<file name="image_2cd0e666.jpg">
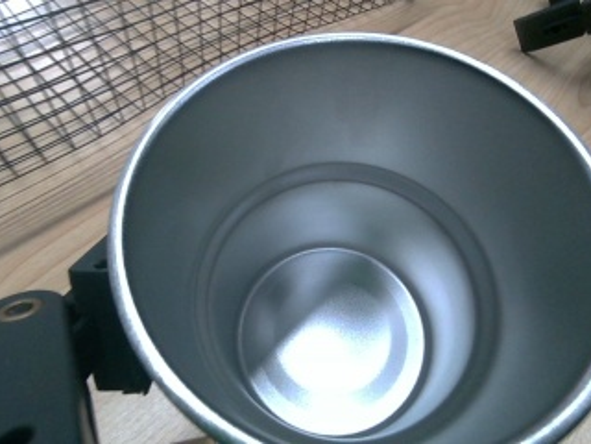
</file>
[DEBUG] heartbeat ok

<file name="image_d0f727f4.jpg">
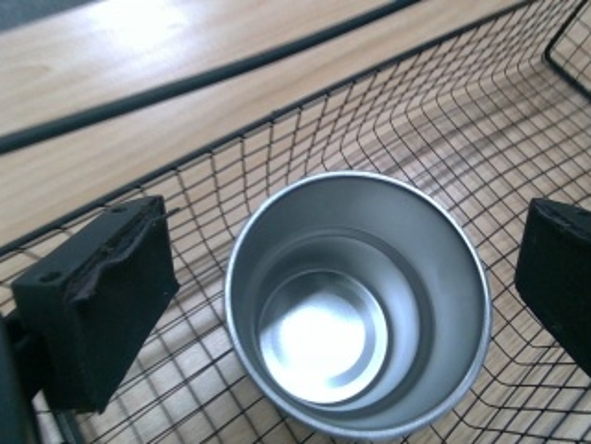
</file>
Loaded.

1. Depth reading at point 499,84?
About 270 mm from the camera.
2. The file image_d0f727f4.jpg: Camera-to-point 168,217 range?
I'd estimate 217 mm.
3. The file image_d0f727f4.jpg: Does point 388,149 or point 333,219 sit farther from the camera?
Probably point 388,149.
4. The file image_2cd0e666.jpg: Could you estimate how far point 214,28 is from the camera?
Around 267 mm.
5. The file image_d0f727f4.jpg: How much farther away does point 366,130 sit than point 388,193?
The gap is 112 mm.
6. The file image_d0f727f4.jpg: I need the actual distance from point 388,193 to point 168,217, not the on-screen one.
~128 mm
